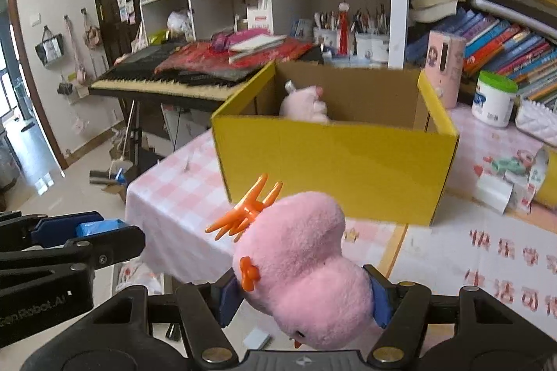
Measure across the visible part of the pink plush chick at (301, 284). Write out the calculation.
True size ≈ 4.6 cm
Edges: (252, 305), (355, 263)
Size in the image = √((355 - 252)² + (305 - 263)²) = 111 px
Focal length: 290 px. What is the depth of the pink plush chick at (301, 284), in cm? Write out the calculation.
Depth = focal length × true size / size in the image = 290 × 4.6 / 111 = 12.0 cm
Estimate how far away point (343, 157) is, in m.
0.270
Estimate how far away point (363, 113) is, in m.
0.448
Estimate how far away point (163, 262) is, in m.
0.477
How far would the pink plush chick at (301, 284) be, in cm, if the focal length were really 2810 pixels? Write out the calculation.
Depth = focal length × true size / size in the image = 2810 × 4.6 / 111 = 116.5 cm
